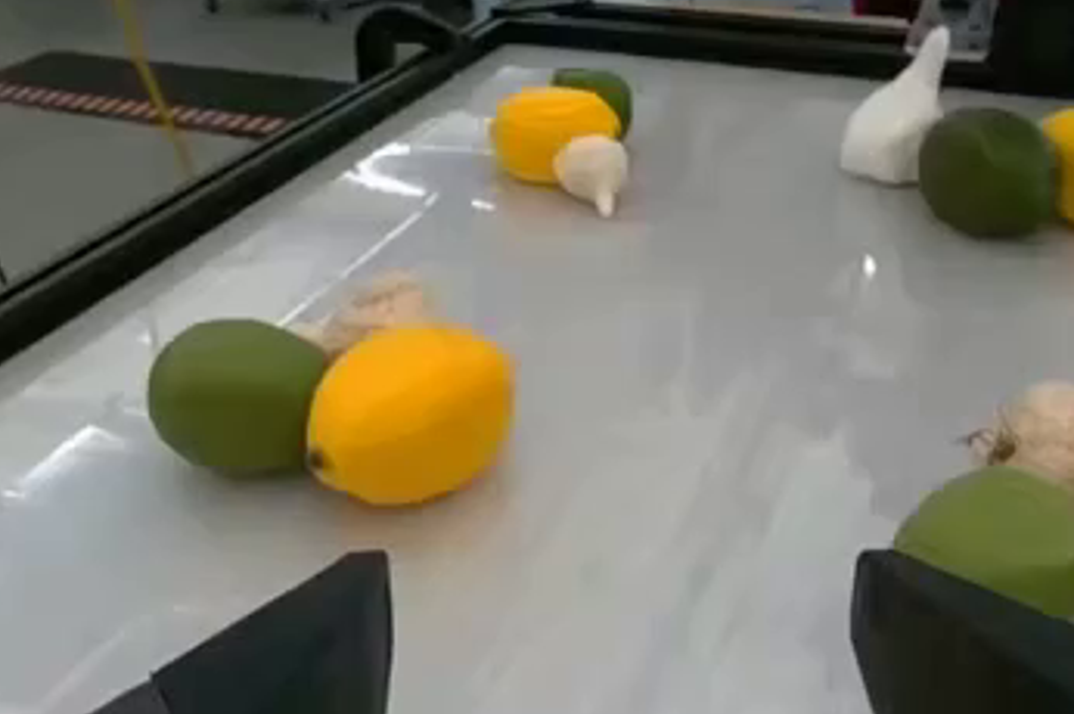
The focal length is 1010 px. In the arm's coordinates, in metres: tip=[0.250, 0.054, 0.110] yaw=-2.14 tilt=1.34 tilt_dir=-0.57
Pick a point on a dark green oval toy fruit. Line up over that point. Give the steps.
Dark green oval toy fruit: at (988, 150)
Where the gripper would land: below the picture
Gap right in the picture ≈ 0.189 m
Gap up in the picture ≈ 0.354 m
Picture right, in the arm's axes = (cos(yaw), sin(yaw)) = (cos(-2.14), sin(-2.14)) = (-0.539, -0.842)
Picture up, in the arm's axes = (-sin(yaw), cos(yaw)) = (0.842, -0.539)
Move = gap right × picture right + gap up × picture up = 0.189 × (-0.539, -0.842) + 0.354 × (0.842, -0.539) = (0.196, -0.350) m
New position = tip + move = (0.250, 0.054) + (0.196, -0.350) = (0.446, -0.296) m
Distance to move = √(0.196² + (-0.350)²) = 0.401 m
Already lined up (within 0.02 m)? 0.401 ≥ 0.02, so no
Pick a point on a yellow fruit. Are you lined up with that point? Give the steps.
Yellow fruit: at (414, 398)
Where the gripper would land: below the picture
Gap right in the picture ≈ -0.045 m
Gap up in the picture ≈ 0.168 m
Picture right, in the arm's axes = (cos(yaw), sin(yaw)) = (cos(-2.14), sin(-2.14)) = (-0.539, -0.842)
Picture up, in the arm's axes = (-sin(yaw), cos(yaw)) = (0.842, -0.539)
Move = gap right × picture right + gap up × picture up = -0.045 × (-0.539, -0.842) + 0.168 × (0.842, -0.539) = (0.166, -0.053) m
New position = tip + move = (0.250, 0.054) + (0.166, -0.053) = (0.416, 0.001) m
Distance to move = √(0.166² + (-0.053)²) = 0.174 m
Lined up (within 0.02 m)? 0.174 ≥ 0.02, so no
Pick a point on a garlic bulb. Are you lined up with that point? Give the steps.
Garlic bulb: at (1063, 433)
Where the gripper would land: below the picture
Gap right in the picture ≈ 0.136 m
Gap up in the picture ≈ 0.151 m
Picture right, in the arm's axes = (cos(yaw), sin(yaw)) = (cos(-2.14), sin(-2.14)) = (-0.539, -0.842)
Picture up, in the arm's axes = (-sin(yaw), cos(yaw)) = (0.842, -0.539)
Move = gap right × picture right + gap up × picture up = 0.136 × (-0.539, -0.842) + 0.151 × (0.842, -0.539) = (0.054, -0.196) m
New position = tip + move = (0.250, 0.054) + (0.054, -0.196) = (0.304, -0.142) m
Distance to move = √(0.054² + (-0.196)²) = 0.203 m
Lined up (within 0.02 m)? 0.203 ≥ 0.02, so no
